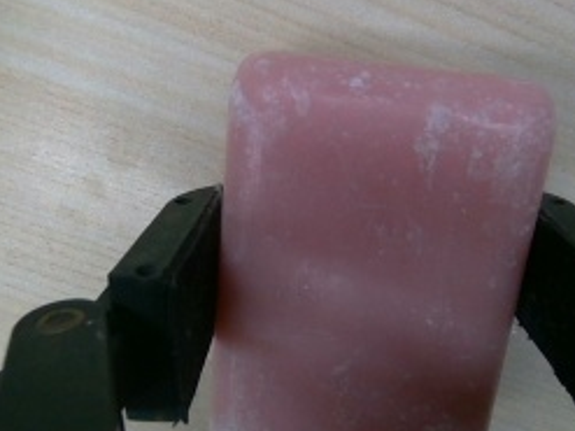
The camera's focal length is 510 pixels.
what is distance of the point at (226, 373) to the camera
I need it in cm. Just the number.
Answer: 8.2
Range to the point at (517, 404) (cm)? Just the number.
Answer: 12.2
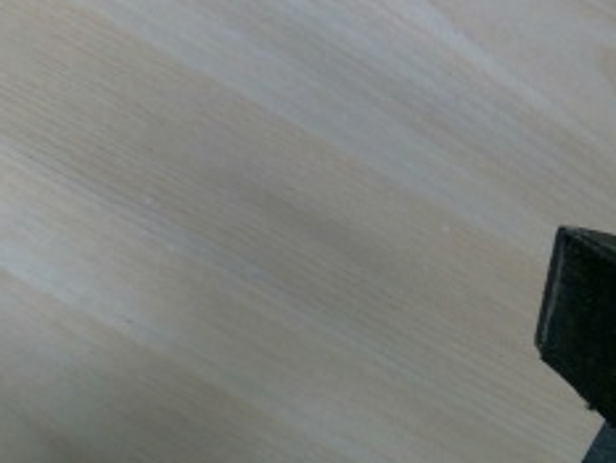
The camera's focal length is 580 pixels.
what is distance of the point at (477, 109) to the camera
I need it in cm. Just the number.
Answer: 18.8
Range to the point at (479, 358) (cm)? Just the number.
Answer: 19.6
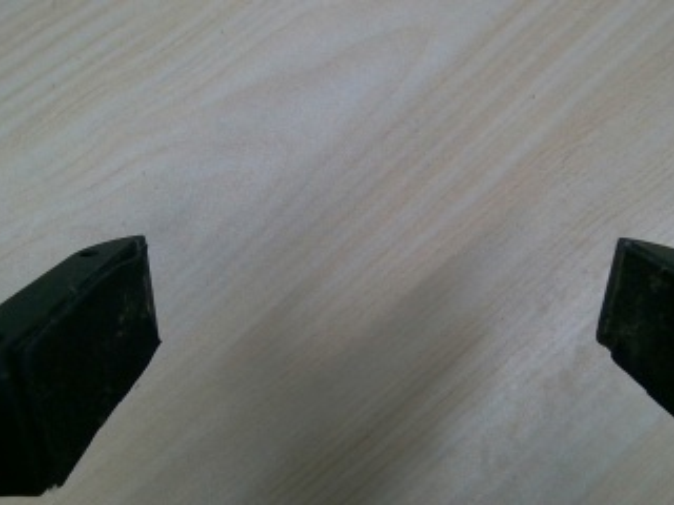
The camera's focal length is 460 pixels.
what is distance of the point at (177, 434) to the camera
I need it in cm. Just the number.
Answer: 12.8
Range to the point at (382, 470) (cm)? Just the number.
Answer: 12.7
